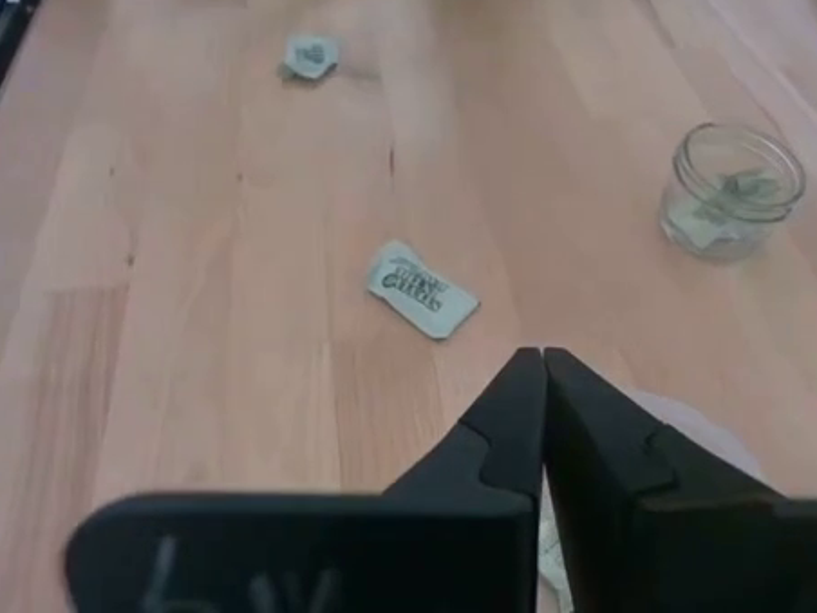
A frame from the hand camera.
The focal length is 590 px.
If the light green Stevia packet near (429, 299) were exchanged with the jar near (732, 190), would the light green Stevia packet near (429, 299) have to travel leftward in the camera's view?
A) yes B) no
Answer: B
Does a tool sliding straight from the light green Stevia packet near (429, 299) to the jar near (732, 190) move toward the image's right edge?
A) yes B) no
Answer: A
